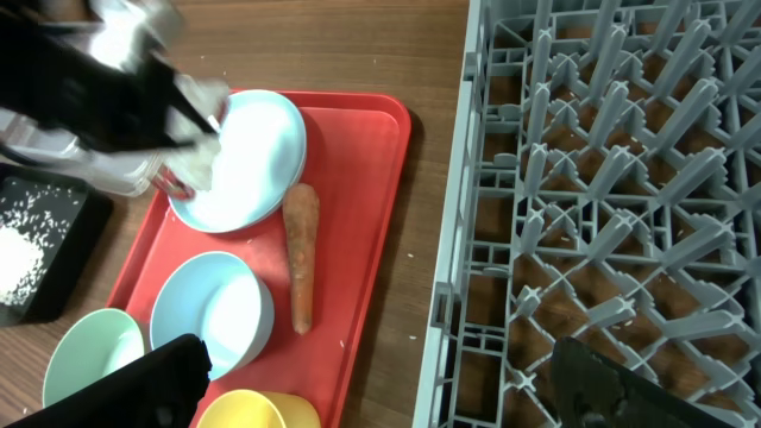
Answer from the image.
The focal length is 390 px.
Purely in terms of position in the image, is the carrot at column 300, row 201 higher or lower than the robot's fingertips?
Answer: The carrot at column 300, row 201 is higher in the image.
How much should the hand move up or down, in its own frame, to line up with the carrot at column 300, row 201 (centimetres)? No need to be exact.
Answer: The up/down offset of the carrot at column 300, row 201 from the tool axis, in the gripper's frame, is 8 cm down.
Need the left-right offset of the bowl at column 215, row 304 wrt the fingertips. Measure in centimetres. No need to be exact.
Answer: The left/right gap between the gripper fingers and the bowl at column 215, row 304 measures 17 cm to the left.
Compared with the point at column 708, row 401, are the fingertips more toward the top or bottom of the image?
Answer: The fingertips are nearer the top of the image than the point at column 708, row 401.
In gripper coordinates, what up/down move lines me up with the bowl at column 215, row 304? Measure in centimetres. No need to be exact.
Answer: The TCP, moving up or down in gripper coordinates to center on the bowl at column 215, row 304, needs to go 18 cm down.
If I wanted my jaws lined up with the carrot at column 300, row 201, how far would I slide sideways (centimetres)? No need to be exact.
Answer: Laterally, the carrot lies away from the gripper tips by 8 cm to the left.
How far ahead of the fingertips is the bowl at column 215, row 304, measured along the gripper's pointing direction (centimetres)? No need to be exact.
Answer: The along-axis distance from the fingertips to the bowl at column 215, row 304 works out to 25 cm.
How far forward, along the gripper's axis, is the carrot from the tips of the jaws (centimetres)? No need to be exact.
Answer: The forward distance from the fingertips along the gripper's axis to the carrot is 28 cm.
